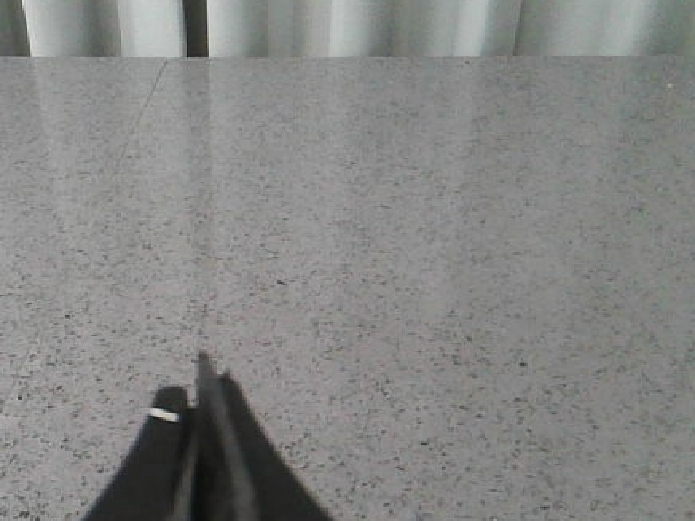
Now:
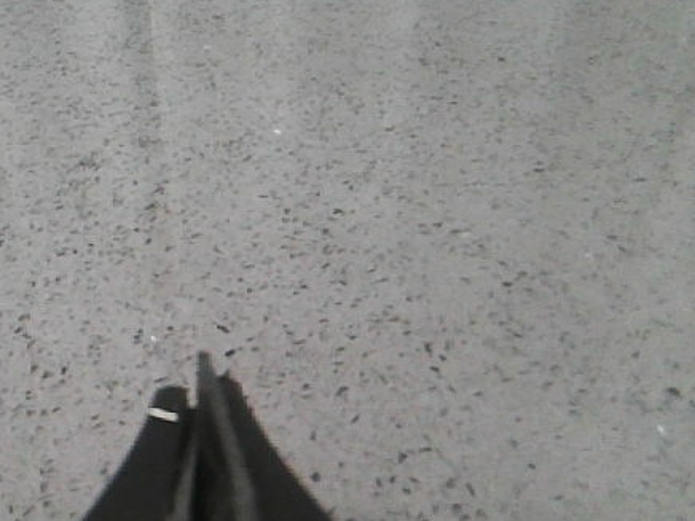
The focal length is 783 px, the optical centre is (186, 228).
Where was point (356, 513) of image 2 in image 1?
out of view
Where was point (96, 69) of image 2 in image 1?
[180, 341]
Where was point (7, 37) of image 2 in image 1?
[105, 293]
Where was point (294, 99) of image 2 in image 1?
[346, 397]
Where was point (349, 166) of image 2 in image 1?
[391, 485]
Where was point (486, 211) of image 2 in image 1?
out of view
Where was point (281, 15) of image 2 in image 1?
[336, 286]
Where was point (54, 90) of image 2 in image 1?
[147, 364]
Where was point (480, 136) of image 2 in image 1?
[501, 461]
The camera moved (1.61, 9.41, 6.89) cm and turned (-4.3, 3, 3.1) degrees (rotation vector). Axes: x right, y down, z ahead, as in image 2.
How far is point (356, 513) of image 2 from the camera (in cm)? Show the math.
In image 1: out of view, so can't triangulate
Depth ≈ 15.2 cm
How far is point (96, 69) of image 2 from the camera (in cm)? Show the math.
In image 1: (180, 341)
Lens distortion: small
Without the rotation = (180, 341) rotated by (4.3, -3, -3.1) degrees = (144, 283)
Parallax in y = 283 − 69 = 214 px
Pixels from centre = 283 − 228 = 55 px
Depth = (focal length × move down − pixels from centre × move ahead) ÷ parallax = (783 × 9.41 − 55 × 6.89) ÷ 214 = (7368.03 − 378.95) ÷ 214 = 6989.08 ÷ 214 = 32.7 cm
